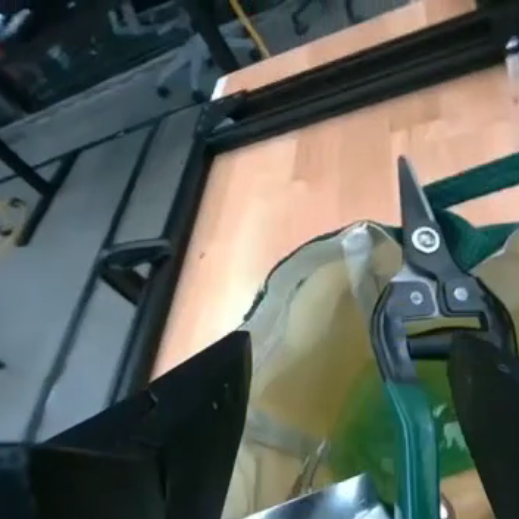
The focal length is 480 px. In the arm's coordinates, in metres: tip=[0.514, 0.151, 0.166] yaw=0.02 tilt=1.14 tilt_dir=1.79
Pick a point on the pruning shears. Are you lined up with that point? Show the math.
Pruning shears: at (421, 287)
Going straight down, the gripper lands at: (388, 411)
Error right in the image: about 0.016 m
Error up in the image: about 0.035 m
Image right, in the arm's axes = (cos(yaw), sin(yaw)) = (cos(0.02), sin(0.02)) = (1.000, 0.020)
Image up, in the arm's axes = (-sin(yaw), cos(yaw)) = (-0.020, 1.000)
Move = error right * image right + error up * image up = 0.016 * (1.000, 0.020) + 0.035 * (-0.020, 1.000) = (0.015, 0.035) m
New position = tip + move = (0.514, 0.151) + (0.015, 0.035) = (0.529, 0.186) m
Length of the move = sqrt(0.015^2 + 0.035^2) = 0.038 m
Lined up (within 0.02 m)? 0.038 >= 0.02, so no
